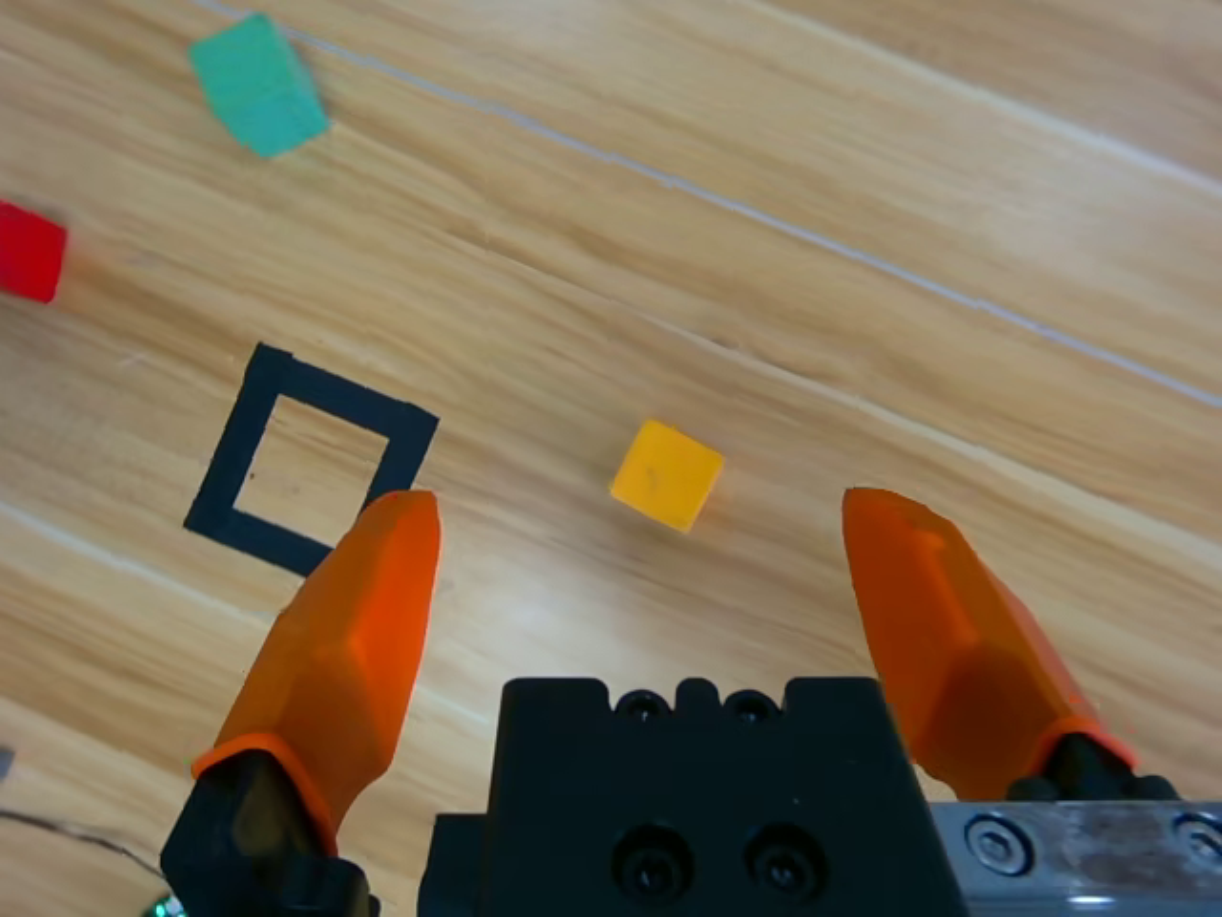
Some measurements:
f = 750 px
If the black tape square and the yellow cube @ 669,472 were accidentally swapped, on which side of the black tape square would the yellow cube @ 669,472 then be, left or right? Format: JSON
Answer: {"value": "left"}
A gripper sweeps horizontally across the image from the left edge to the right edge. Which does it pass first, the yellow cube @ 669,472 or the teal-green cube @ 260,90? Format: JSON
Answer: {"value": "the teal-green cube"}
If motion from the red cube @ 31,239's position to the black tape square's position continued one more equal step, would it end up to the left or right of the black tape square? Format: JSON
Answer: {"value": "right"}
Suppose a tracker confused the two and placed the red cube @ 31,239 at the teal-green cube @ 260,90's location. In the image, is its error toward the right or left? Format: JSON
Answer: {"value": "right"}
